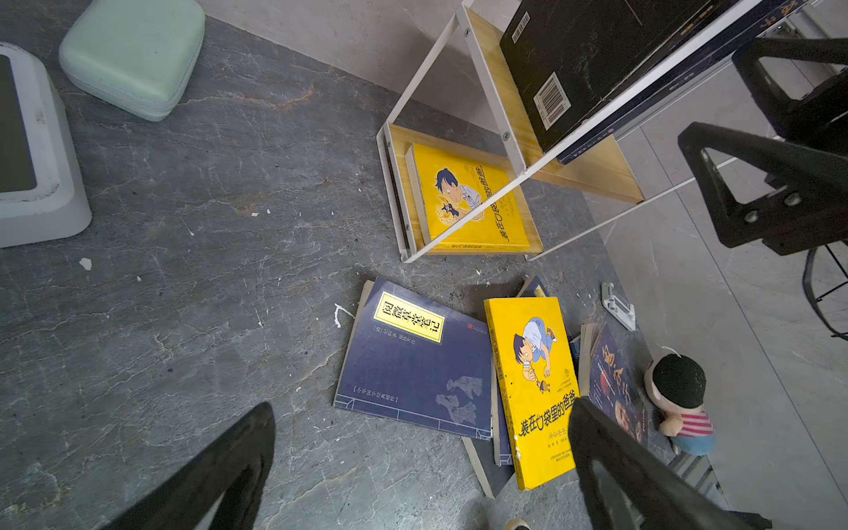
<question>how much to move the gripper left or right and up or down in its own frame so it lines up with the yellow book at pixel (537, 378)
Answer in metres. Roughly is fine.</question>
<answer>Right by 0.16m, down by 0.24m.</answer>
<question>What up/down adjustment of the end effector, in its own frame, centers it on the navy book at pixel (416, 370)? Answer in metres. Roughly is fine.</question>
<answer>Down by 0.18m.</answer>
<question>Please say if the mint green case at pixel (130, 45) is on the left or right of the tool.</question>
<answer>Left.</answer>
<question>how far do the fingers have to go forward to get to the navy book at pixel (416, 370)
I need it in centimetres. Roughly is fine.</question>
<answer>18cm.</answer>
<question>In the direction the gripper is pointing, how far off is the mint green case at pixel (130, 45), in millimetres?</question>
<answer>266mm.</answer>
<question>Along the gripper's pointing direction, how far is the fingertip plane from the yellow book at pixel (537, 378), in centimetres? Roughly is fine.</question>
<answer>23cm.</answer>
